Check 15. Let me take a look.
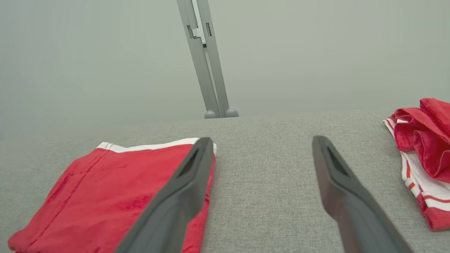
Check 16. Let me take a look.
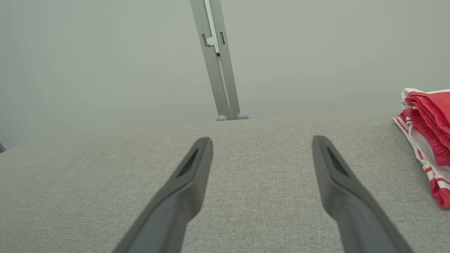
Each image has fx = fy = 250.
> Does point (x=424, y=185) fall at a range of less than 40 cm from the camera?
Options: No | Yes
Yes
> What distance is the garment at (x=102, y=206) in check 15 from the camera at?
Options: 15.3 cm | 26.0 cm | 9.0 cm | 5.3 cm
26.0 cm
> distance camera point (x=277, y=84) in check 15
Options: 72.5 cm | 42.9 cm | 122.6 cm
72.5 cm
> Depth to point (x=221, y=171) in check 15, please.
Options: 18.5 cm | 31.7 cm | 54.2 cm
31.7 cm
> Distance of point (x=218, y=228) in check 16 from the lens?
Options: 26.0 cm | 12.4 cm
26.0 cm
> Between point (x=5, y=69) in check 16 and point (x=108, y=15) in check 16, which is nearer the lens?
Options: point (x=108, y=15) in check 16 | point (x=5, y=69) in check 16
point (x=108, y=15) in check 16
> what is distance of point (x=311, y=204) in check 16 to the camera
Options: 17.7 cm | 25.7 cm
25.7 cm
